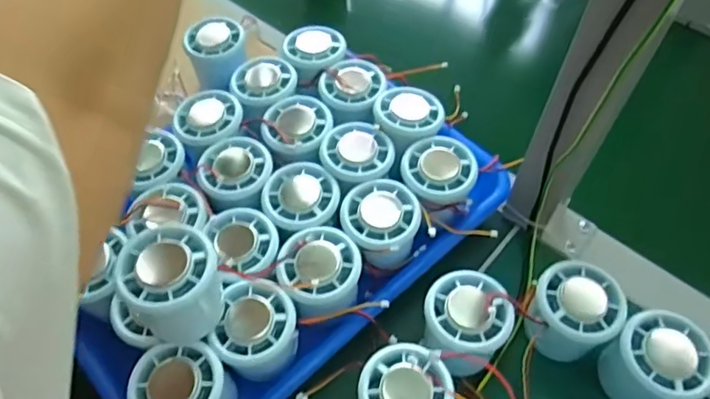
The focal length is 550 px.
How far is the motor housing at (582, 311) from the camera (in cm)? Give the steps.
Edge pixels: (524, 319), (626, 318)
Real span ≈ 7.2 cm
Span in pixels = √((626 - 524)² + (319 - 318)²) = 102 px
Distance = focal length · real span / span in pixels = 550 · 7.2 / 102 = 38.8 cm
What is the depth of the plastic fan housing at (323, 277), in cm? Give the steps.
Edge pixels: (318, 226), (318, 316)
Real span ≈ 6.3 cm
Span in pixels = 316 - 226 = 90 px
Distance = focal length · real span / span in pixels = 550 · 6.3 / 90 = 38.5 cm
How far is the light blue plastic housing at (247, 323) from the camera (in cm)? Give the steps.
Edge pixels: (254, 280), (254, 381)
Real span ≈ 6.8 cm
Span in pixels = 381 - 280 = 101 px
Distance = focal length · real span / span in pixels = 550 · 6.8 / 101 = 37.0 cm
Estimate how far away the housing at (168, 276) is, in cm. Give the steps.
Edge pixels: (168, 223), (168, 342)
Real span ≈ 7.2 cm
Span in pixels = 342 - 223 = 119 px
Distance = focal length · real span / span in pixels = 550 · 7.2 / 119 = 33.3 cm
